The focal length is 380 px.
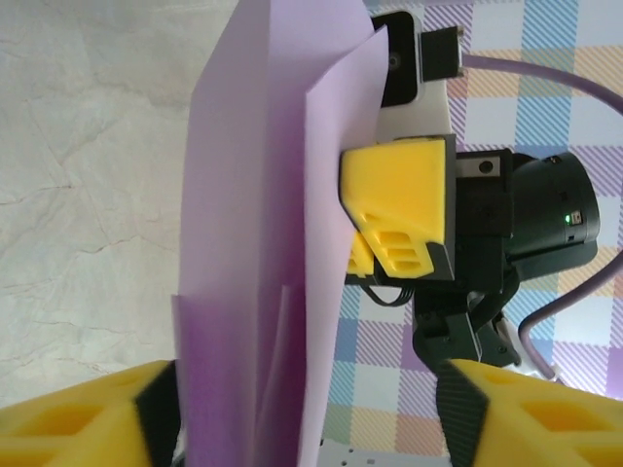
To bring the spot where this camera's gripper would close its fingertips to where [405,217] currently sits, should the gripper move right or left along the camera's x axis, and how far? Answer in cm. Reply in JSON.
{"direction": "right", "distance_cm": 2.8}

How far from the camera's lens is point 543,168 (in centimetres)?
22.7

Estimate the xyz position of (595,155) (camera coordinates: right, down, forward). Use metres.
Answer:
(0.486, -0.134, 0.636)

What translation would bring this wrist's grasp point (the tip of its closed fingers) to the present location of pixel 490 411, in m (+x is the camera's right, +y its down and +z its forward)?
(0.033, -0.003, -0.023)

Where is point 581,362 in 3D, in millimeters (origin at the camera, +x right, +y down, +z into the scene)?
(443, 205, 607)

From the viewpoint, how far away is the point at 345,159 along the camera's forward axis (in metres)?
0.111

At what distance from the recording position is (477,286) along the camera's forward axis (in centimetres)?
16.8

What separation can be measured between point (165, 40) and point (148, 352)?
0.959ft

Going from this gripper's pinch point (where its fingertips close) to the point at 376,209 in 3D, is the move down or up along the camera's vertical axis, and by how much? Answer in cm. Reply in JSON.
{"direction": "up", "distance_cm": 4.2}

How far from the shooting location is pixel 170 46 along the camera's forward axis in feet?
1.176

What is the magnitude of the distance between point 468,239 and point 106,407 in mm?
151

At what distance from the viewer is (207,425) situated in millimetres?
87

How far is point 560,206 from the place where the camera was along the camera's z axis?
218 millimetres

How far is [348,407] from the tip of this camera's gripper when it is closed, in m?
0.709

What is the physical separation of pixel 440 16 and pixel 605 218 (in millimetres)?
462

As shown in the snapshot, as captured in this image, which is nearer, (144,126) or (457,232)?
(457,232)

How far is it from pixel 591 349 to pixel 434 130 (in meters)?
0.621

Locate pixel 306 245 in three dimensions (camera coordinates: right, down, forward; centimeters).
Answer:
(0.0, 0.2, 8.6)

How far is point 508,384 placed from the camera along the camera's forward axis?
0.074 metres

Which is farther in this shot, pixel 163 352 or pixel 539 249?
pixel 163 352

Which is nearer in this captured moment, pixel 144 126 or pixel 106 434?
pixel 106 434

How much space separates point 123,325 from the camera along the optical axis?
1.055 feet

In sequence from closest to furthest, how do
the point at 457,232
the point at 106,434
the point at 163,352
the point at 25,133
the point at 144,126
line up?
the point at 106,434 → the point at 457,232 → the point at 25,133 → the point at 144,126 → the point at 163,352

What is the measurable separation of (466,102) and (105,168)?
0.636 m

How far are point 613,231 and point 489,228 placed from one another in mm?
613

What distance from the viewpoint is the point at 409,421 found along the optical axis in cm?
69.4

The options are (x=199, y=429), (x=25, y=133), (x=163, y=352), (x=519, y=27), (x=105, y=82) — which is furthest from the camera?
(x=519, y=27)
